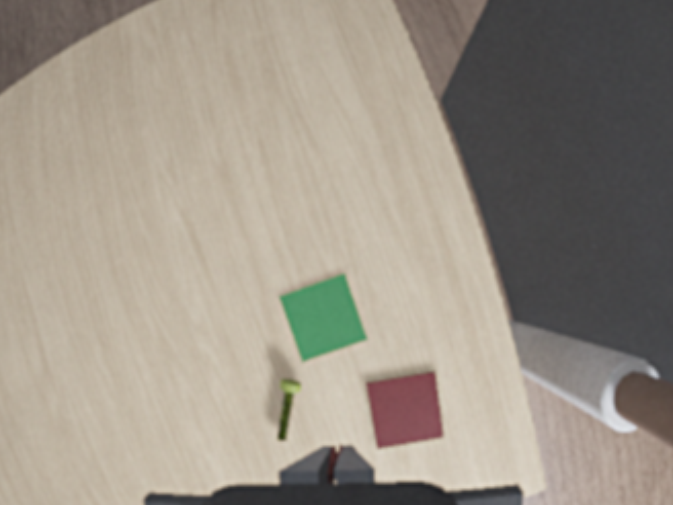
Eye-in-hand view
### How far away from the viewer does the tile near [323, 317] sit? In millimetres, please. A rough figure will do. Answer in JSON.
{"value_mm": 462}

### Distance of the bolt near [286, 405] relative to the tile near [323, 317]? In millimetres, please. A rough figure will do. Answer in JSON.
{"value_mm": 101}

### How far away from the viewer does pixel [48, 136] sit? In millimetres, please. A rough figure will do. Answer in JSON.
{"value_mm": 498}

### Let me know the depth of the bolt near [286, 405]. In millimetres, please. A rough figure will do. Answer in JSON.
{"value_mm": 445}

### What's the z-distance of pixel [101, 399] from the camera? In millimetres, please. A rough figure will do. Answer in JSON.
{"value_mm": 472}

